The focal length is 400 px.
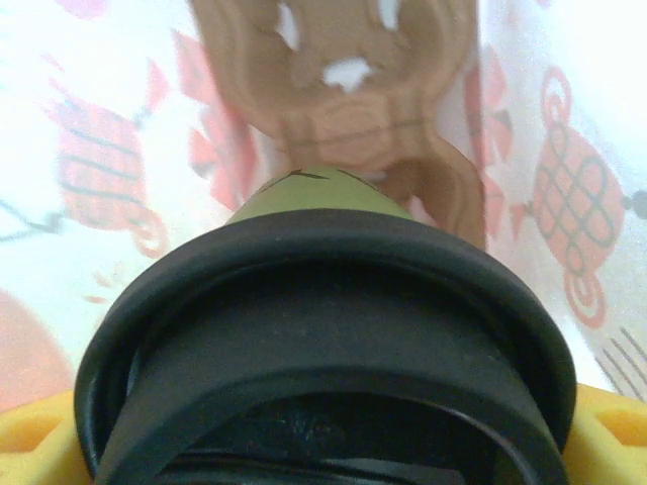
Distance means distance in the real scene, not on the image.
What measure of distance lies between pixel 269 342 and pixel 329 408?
0.019m

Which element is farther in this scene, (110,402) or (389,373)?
(110,402)

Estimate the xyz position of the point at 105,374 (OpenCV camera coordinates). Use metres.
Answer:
(-0.035, 0.021, 0.065)

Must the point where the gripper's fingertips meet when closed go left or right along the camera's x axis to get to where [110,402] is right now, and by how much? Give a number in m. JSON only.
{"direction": "left", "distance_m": 0.038}

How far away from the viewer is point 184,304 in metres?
0.063

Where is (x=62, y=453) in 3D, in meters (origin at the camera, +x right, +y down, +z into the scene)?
(-0.040, 0.032, 0.061)

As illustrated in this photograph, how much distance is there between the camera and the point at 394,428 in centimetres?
6.4

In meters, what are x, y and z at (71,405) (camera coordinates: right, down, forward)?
(-0.046, 0.030, 0.073)

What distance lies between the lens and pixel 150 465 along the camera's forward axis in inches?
2.04

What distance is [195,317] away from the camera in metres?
0.060

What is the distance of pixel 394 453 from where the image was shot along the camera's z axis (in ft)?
0.214

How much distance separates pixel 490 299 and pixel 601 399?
0.114ft

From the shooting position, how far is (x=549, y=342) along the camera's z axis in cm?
6.1

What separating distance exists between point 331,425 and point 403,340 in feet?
0.073

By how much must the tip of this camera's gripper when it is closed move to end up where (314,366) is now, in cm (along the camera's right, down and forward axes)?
(-0.2, -2.1, -4.6)

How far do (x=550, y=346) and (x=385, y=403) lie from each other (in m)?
0.027

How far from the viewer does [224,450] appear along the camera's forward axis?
2.44 inches

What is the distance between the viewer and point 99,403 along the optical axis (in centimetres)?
6.7

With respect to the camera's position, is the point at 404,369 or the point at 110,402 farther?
the point at 110,402

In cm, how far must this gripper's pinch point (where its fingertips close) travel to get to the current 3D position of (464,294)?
4.6

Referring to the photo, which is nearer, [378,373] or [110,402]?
[378,373]

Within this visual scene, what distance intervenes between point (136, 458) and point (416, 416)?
41 mm

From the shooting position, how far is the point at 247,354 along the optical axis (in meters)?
0.050

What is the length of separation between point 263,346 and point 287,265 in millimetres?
14
